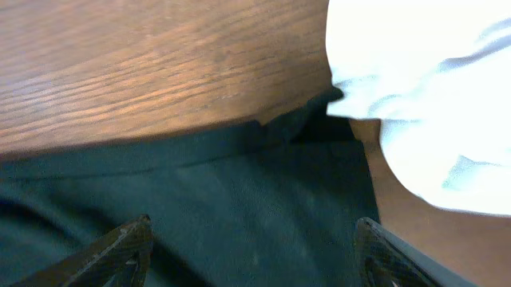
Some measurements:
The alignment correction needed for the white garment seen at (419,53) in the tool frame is 96 millimetres to the right and 57 millimetres up.
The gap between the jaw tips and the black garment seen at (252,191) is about 72 millimetres.
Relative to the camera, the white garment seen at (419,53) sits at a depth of 149 millimetres.
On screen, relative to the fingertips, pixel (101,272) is lower.
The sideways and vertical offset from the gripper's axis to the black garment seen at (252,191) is 1 millimetre to the left and 27 millimetres down.
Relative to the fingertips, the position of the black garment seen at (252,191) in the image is higher.
